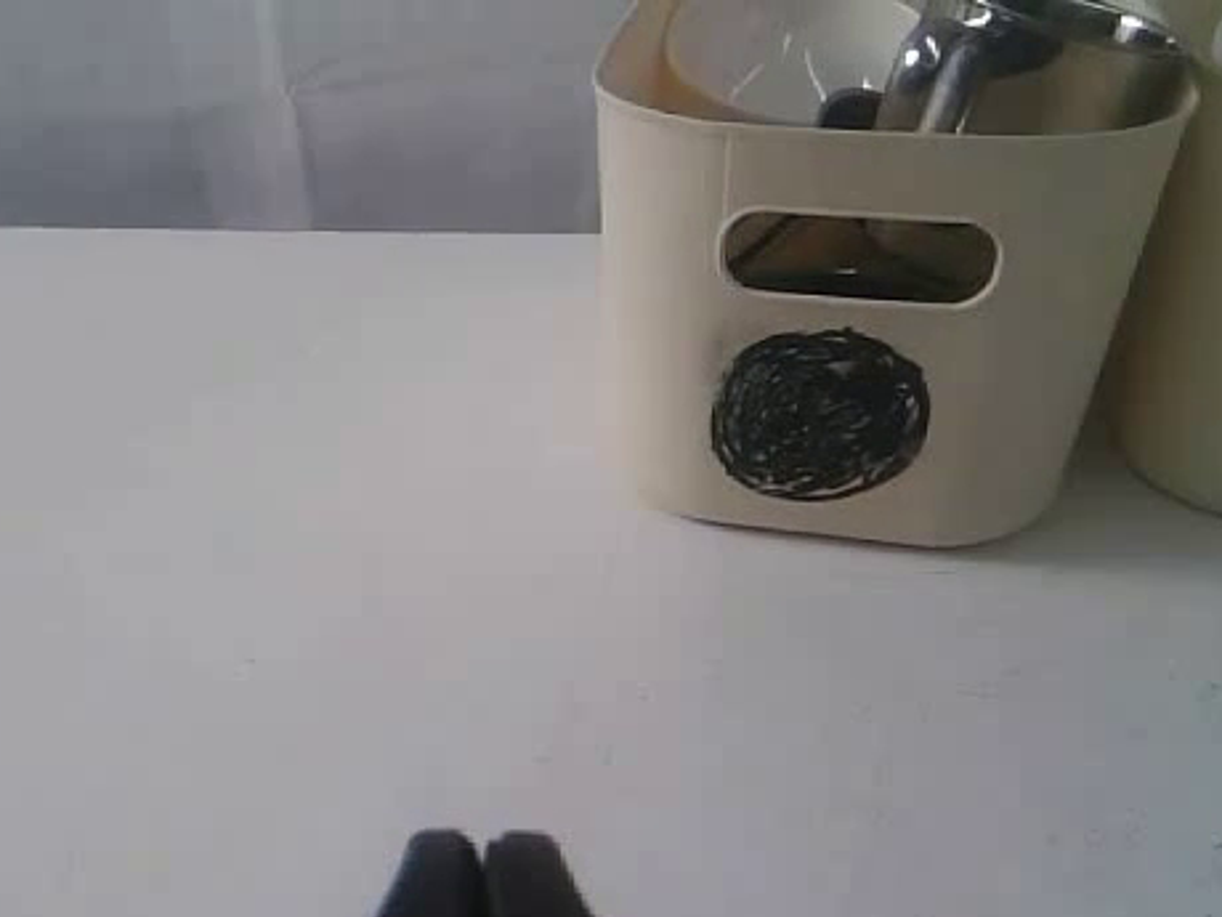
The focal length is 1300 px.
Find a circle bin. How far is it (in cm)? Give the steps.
Pixel: (867, 320)
Endpoints: (603, 246), (1112, 330)
Size in the image = √((1112 - 603)² + (330 - 246)²) = 516 px
Actual size ≈ 15.6 cm
Depth = focal length × actual size / size in the image = 1300 × 15.6 / 516 = 39.3 cm
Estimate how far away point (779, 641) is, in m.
0.41
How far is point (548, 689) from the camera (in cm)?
39.5
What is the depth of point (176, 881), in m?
0.34
